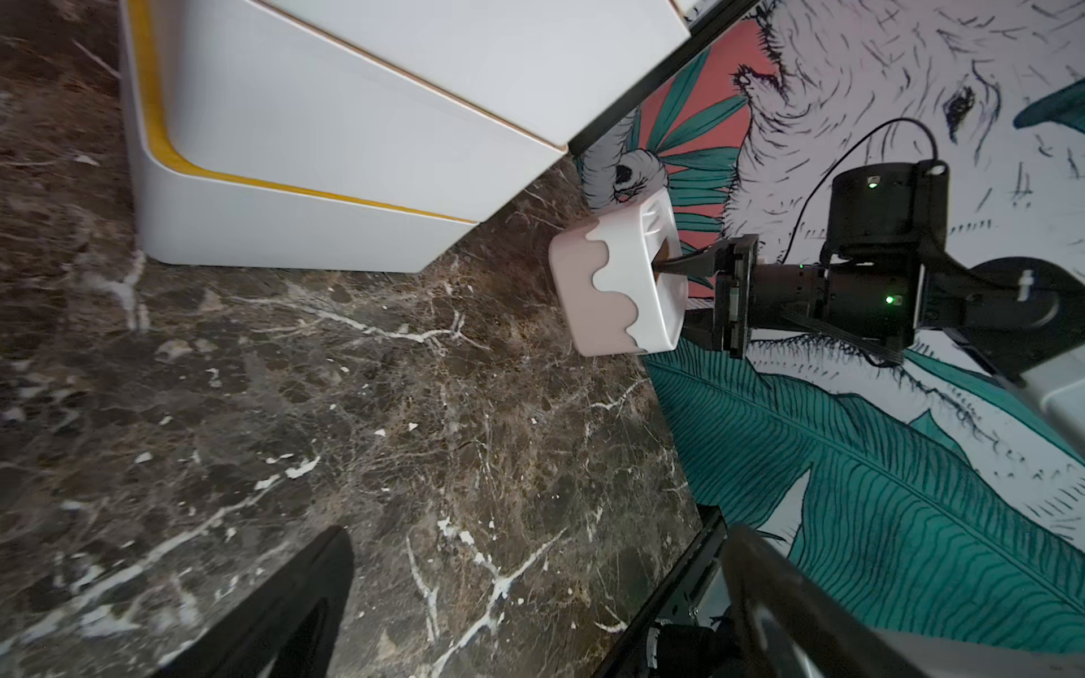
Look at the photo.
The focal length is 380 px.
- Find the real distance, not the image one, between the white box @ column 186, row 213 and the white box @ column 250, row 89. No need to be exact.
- Roughly 9 cm.
